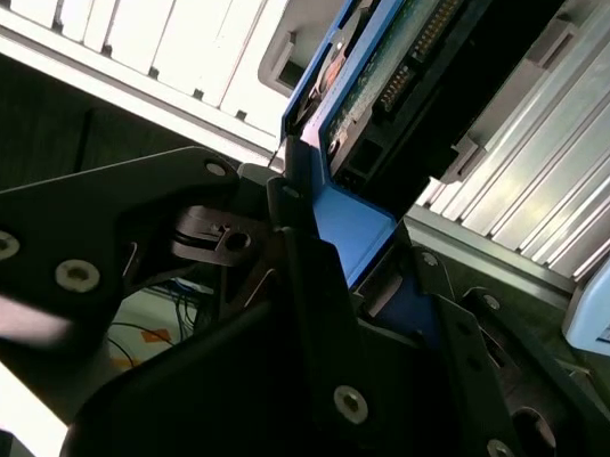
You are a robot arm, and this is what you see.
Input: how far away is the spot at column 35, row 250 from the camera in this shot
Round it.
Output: 7 centimeters
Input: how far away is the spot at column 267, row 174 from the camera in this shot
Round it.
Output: 13 centimeters
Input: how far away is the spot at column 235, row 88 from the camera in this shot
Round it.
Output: 38 centimeters
